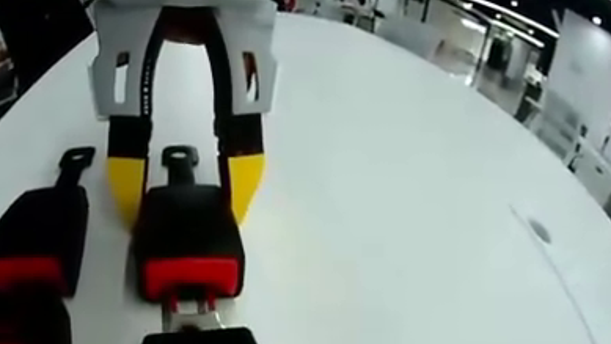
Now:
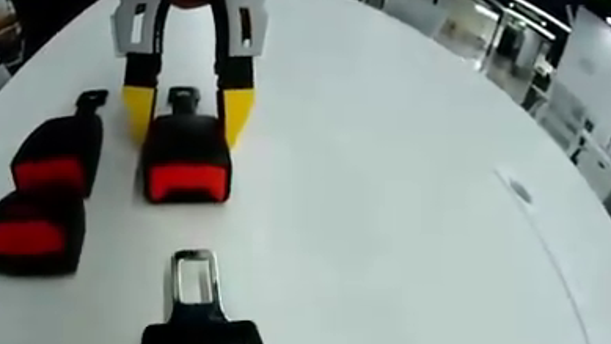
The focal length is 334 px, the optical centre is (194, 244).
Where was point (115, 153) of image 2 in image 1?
[102, 232]
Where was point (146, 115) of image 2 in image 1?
[137, 191]
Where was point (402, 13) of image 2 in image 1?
[397, 36]
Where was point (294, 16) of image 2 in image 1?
[292, 49]
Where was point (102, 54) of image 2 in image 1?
[90, 101]
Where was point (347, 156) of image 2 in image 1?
[367, 222]
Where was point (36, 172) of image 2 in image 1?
[10, 269]
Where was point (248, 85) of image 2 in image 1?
[257, 149]
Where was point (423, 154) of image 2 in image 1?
[443, 207]
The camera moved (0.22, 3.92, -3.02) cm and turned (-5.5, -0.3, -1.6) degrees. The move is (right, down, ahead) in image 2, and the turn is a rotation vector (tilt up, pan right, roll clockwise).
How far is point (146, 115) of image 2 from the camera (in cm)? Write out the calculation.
Match in image 1: (137, 191)
Lens distortion: too large to triangulate
Estimated depth ≈ 21.0 cm
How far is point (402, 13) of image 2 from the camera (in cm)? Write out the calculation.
Match in image 1: (397, 36)
Lens distortion: too large to triangulate
Estimated depth ≈ 106.4 cm
